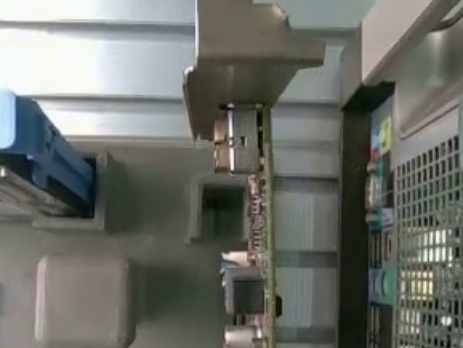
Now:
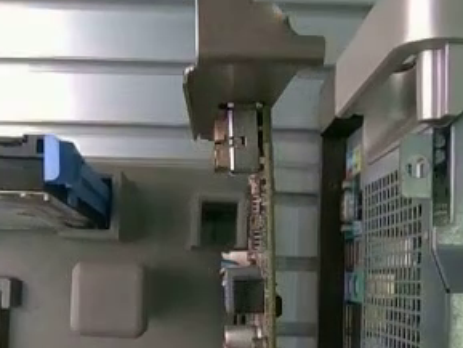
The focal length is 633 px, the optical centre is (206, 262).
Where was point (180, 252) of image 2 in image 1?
[177, 246]
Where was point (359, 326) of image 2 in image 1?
[390, 332]
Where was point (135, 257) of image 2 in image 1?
[124, 251]
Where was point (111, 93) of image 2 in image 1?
[101, 62]
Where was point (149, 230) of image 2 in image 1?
[141, 220]
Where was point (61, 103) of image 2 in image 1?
[43, 74]
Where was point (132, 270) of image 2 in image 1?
[113, 265]
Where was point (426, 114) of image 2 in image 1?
out of view
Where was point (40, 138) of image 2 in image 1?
out of view
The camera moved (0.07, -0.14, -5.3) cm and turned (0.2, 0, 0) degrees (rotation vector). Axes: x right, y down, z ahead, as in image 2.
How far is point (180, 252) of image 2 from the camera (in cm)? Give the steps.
Match in image 1: (177, 246)
Lens distortion: small
Corrected for the turn = (177, 246) rotated by (-0.2, 0, 0) degrees = (177, 248)
Parallax in y = 248 - 252 = -4 px, too small to triangulate
Depth by eye ≈ 37.7 cm
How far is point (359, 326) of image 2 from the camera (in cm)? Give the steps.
Match in image 1: (390, 332)
Lens distortion: small
Corrected for the turn = (390, 332) rotated by (-0.2, 0, 0) degrees = (390, 334)
Parallax in x = 390 - 359 = 31 px
Pixels from centre = 390 - 206 = 184 px
Depth = (focal length × move right - pixels from centre × move ahead) / parallax = (633 × 0.07 - 184 × (-5.3)) / 31 = (44.31 - (-975.2)) / 31 = 1019.51 / 31 = 32.9 cm
